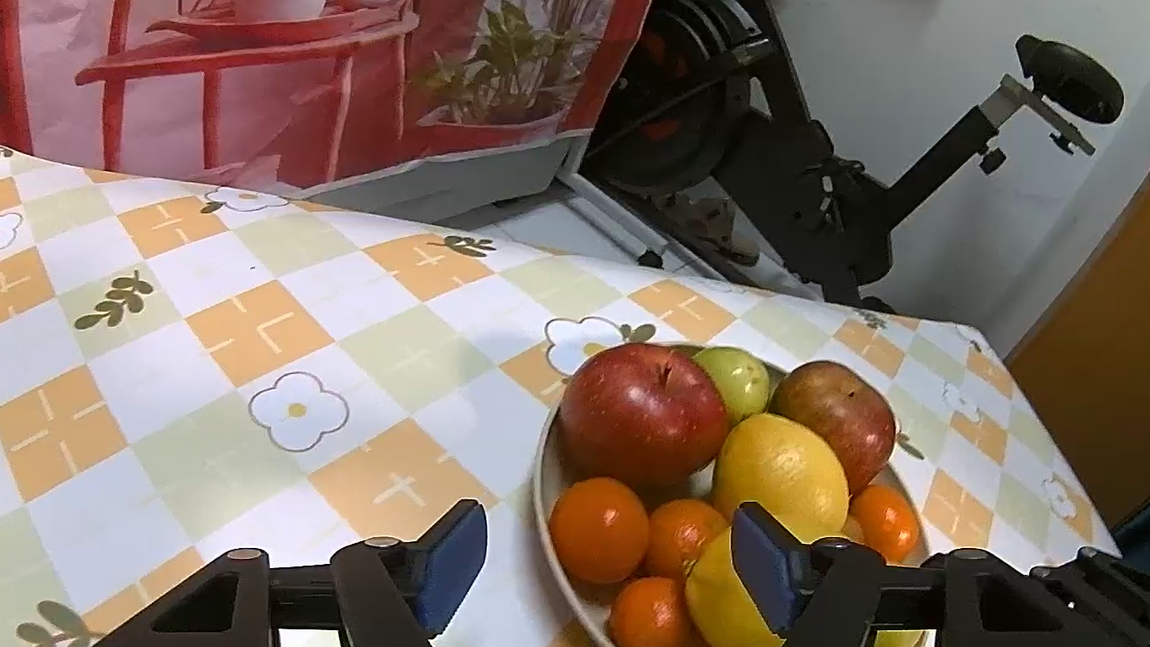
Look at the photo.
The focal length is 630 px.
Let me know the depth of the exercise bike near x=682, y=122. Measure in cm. 120.2 centimeters
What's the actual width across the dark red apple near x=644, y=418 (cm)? 6.7 centimeters
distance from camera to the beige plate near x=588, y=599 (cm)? 21.2 centimeters
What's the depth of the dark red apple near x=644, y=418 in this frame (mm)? 229 millimeters
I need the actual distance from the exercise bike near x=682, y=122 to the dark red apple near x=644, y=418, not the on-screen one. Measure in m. 1.109 meters
